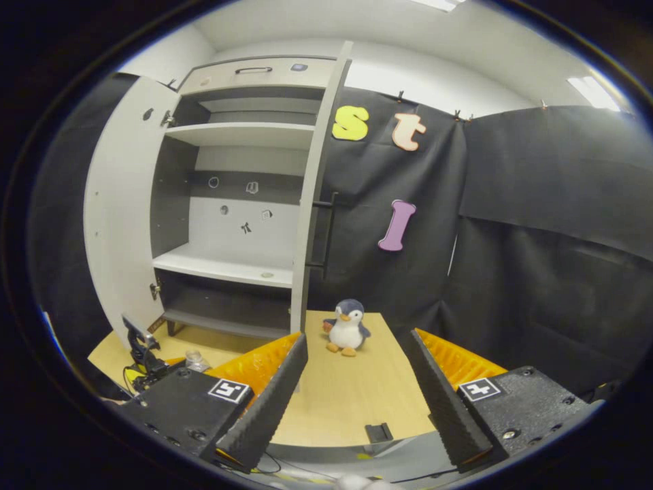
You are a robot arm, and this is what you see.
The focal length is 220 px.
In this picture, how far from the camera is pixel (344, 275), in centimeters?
Approximately 112.8 cm.
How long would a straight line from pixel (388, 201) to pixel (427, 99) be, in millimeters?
Approximately 790 mm.
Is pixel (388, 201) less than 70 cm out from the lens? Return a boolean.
False
